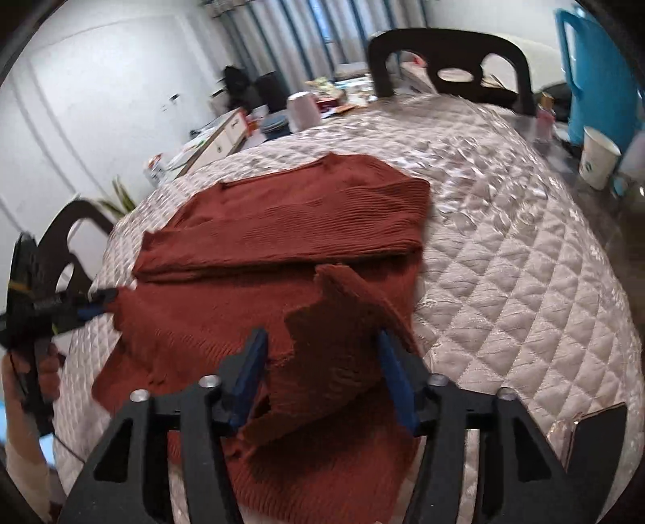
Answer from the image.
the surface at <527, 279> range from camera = 0.15 metres
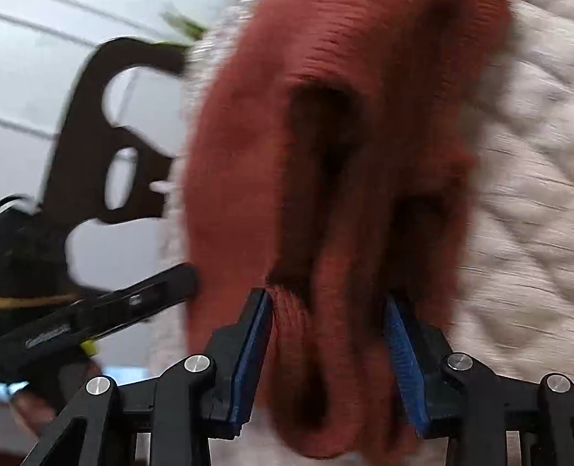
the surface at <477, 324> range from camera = 0.10 metres
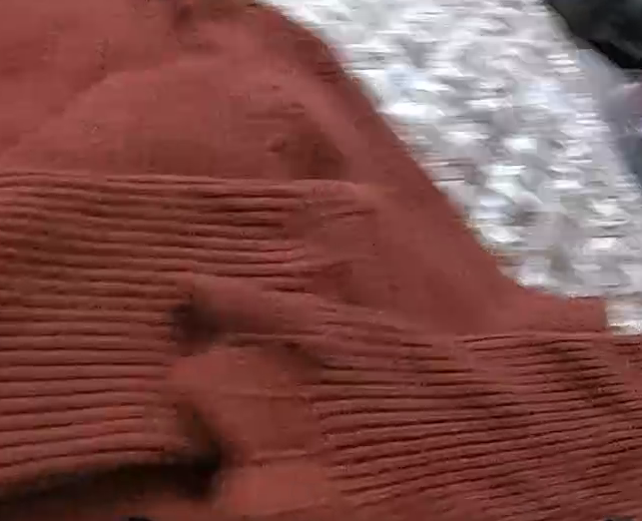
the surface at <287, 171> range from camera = 0.18 metres
